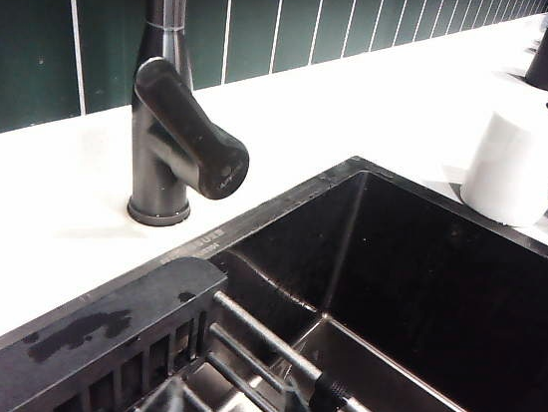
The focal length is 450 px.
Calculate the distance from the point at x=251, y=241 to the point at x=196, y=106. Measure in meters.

approx. 0.140 m

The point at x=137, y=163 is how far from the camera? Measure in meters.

approx. 0.327 m

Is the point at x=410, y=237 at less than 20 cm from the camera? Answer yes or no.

no

